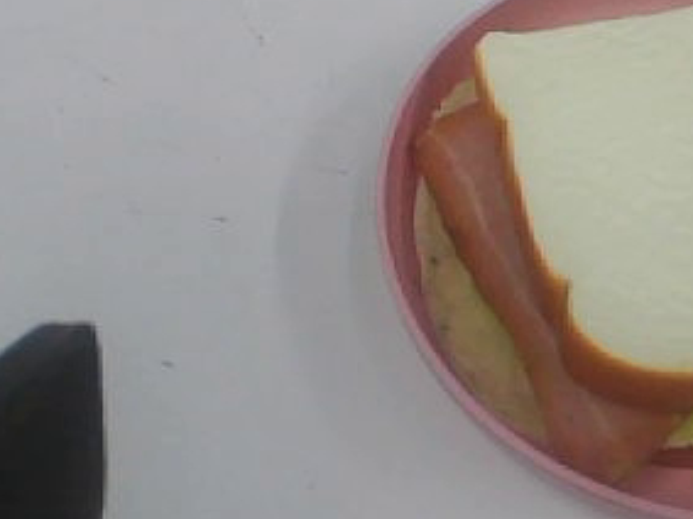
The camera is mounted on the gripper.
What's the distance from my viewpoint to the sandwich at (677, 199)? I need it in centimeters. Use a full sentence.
The depth of the sandwich at (677, 199) is 35.5cm.

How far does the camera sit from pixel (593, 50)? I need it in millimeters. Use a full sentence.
Along the camera's viewing axis, pixel (593, 50) is 388mm out.

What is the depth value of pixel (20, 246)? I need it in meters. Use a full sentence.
The range from the camera to pixel (20, 246) is 0.430m.

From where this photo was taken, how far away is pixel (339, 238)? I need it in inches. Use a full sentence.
Measured from the camera, pixel (339, 238) is 16.5in away.

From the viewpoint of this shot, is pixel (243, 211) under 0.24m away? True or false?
false

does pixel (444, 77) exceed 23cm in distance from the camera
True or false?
true

